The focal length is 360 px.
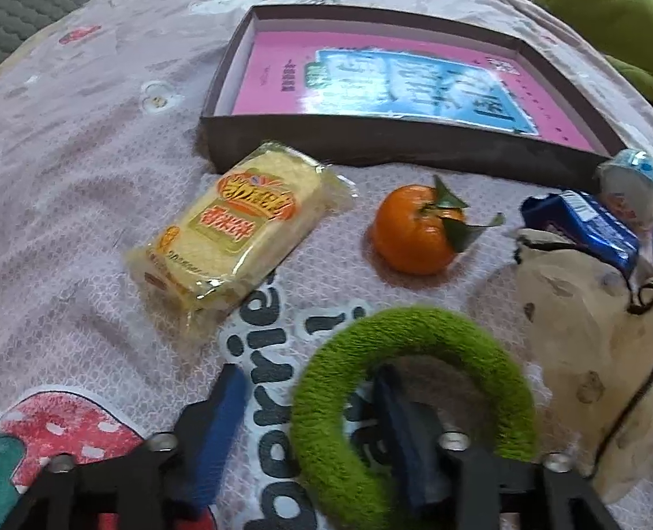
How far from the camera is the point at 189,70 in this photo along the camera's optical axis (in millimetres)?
243

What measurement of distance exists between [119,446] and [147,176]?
13.1 cm

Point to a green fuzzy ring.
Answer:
(468, 348)

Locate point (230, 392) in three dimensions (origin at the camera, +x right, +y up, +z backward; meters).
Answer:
(-0.029, -0.039, -0.101)

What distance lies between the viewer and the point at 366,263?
5.77 inches

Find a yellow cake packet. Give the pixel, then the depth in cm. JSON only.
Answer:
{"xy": [237, 233], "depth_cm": 12.6}

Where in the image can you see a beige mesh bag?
(601,337)

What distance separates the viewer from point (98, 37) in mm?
317

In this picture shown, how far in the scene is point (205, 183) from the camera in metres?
0.17

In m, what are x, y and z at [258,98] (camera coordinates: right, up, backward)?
(-0.045, 0.114, -0.221)

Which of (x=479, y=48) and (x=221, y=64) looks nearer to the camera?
(x=221, y=64)

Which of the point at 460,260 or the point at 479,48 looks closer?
the point at 460,260

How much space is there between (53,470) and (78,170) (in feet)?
0.57

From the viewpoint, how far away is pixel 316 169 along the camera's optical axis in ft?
0.49

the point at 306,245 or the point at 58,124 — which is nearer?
the point at 306,245

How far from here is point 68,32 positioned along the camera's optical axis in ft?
1.15

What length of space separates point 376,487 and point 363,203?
122 mm

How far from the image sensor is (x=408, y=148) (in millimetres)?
179

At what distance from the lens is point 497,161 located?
0.604 feet

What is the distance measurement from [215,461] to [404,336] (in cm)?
6.9
